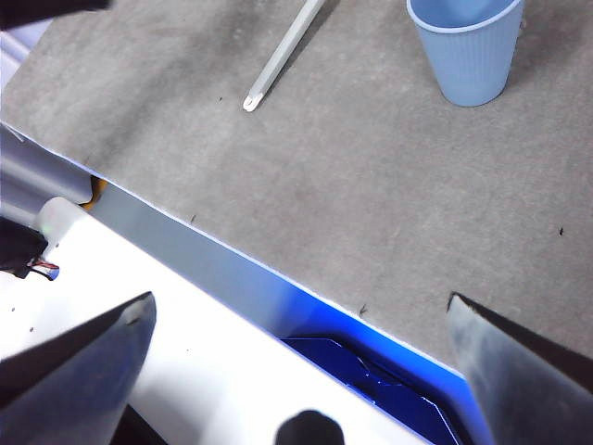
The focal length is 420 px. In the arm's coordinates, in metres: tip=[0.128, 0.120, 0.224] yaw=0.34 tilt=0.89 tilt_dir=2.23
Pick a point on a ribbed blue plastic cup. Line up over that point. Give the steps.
Ribbed blue plastic cup: at (468, 36)
Spot straight below the gripper: (404, 375)
Offset right in the image ≈ 0.078 m
Offset up in the image ≈ 0.206 m
Image right, in the arm's axes = (cos(yaw), sin(yaw)) = (cos(0.34), sin(0.34)) = (0.943, 0.333)
Image up, in the arm's axes = (-sin(yaw), cos(yaw)) = (-0.333, 0.943)
Move = offset right * image right + offset up * image up = 0.078 * (0.943, 0.333) + 0.206 * (-0.333, 0.943) = (0.005, 0.220) m
Goal = tip + move = (0.128, 0.120) + (0.005, 0.220) = (0.133, 0.340) m
Distance to move = sqrt(0.005^2 + 0.220^2) = 0.220 m
Lined up before the move (within 0.02 m)? 0.220 >= 0.02, so no
